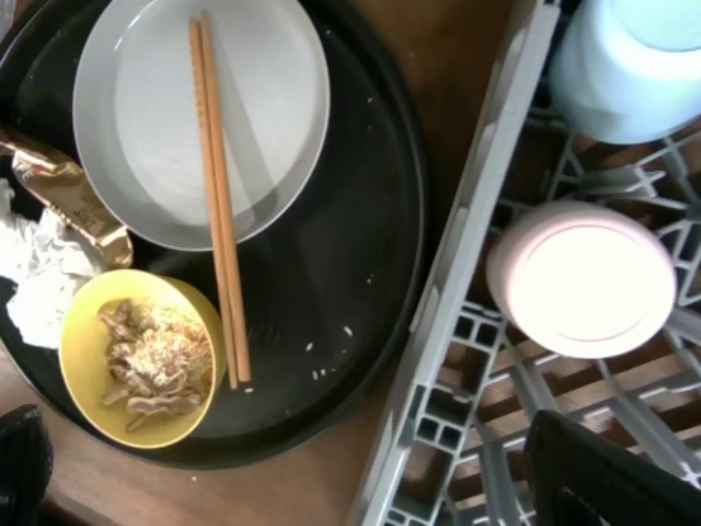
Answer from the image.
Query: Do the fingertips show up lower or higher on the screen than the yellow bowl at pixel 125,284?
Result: lower
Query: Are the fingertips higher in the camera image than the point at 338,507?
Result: yes
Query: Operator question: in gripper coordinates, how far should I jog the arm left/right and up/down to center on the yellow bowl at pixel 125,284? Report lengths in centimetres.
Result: left 11; down 9
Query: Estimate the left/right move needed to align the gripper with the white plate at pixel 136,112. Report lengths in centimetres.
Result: left 11
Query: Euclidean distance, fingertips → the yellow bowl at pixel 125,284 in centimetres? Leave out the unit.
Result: 27
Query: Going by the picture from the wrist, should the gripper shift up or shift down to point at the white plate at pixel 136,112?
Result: up
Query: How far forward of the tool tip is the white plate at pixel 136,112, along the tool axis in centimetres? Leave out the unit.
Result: 29
